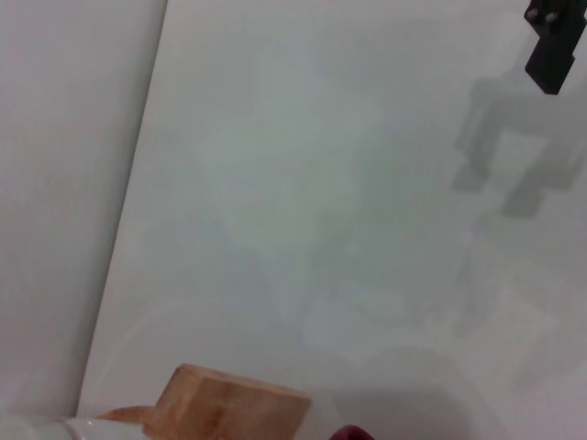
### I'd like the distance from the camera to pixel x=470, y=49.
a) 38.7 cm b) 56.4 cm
a)

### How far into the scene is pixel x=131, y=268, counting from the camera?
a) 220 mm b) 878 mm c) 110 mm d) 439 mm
d)

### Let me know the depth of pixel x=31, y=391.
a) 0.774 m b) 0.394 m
b)

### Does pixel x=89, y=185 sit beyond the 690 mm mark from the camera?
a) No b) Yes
a)

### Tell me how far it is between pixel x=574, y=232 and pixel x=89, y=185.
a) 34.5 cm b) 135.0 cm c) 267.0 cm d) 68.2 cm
a)

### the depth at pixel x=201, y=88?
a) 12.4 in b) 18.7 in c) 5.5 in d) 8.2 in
b)

